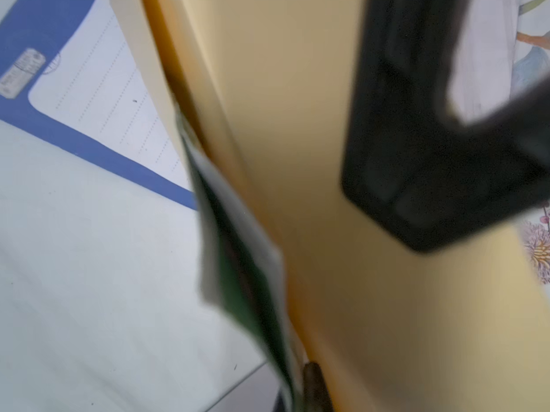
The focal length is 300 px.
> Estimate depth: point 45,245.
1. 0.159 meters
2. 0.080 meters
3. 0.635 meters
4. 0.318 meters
1.
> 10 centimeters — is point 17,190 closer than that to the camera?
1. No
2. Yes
1.
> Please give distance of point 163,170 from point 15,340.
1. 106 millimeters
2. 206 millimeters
1.
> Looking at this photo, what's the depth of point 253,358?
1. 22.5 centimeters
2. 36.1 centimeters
1.
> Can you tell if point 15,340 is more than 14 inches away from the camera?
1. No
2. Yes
1.
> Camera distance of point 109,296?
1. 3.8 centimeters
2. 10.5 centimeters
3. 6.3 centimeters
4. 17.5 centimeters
4.
